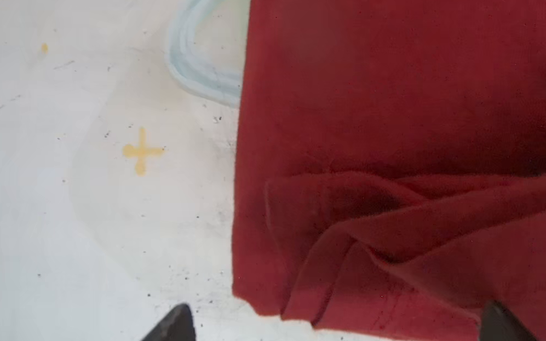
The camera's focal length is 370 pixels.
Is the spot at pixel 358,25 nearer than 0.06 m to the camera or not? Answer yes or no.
no
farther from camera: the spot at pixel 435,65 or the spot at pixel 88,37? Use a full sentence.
As for the spot at pixel 435,65 and the spot at pixel 88,37, the farther away is the spot at pixel 88,37.
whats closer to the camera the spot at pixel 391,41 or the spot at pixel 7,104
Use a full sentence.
Comparing the spot at pixel 391,41 with the spot at pixel 7,104, the nearer to the camera is the spot at pixel 391,41.
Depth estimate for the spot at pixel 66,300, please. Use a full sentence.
The spot at pixel 66,300 appears at a camera distance of 0.244 m.
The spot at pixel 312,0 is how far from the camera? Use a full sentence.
The spot at pixel 312,0 is at a depth of 0.116 m.
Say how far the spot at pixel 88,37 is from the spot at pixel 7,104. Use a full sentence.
The straight-line distance between the spot at pixel 88,37 and the spot at pixel 7,104 is 0.063 m.
